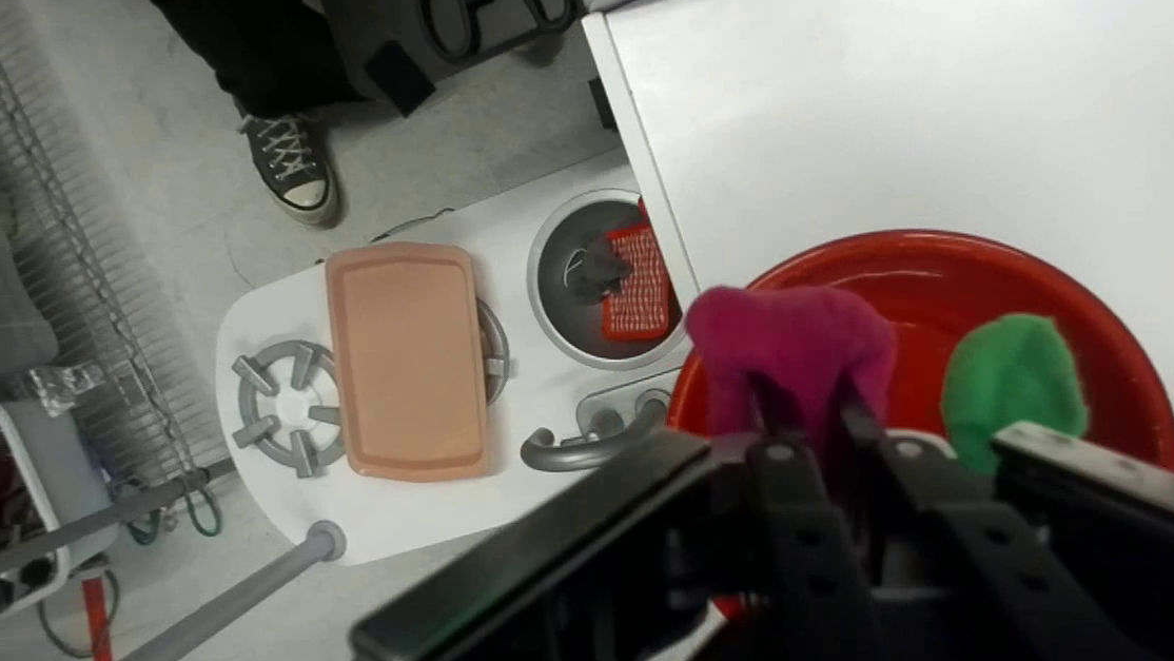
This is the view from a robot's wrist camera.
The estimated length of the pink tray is 23.0 centimeters.
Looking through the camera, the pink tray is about 73.3 centimeters away.
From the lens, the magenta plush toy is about 17.3 centimeters away.
